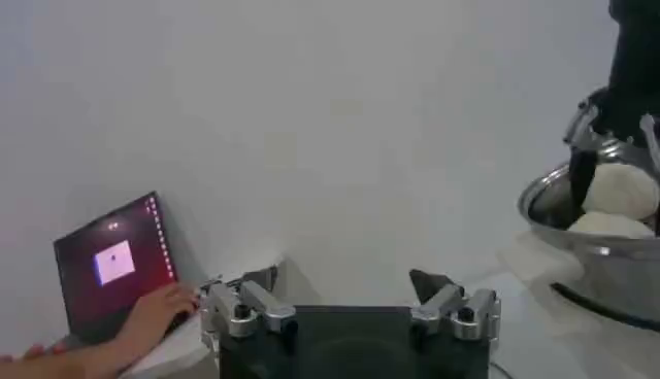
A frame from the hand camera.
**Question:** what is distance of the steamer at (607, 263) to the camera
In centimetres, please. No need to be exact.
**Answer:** 25 cm

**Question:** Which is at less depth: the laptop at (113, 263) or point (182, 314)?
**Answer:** Point (182, 314)

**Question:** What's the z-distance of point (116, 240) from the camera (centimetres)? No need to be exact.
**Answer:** 87 cm

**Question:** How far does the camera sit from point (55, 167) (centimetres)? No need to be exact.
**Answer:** 92 cm

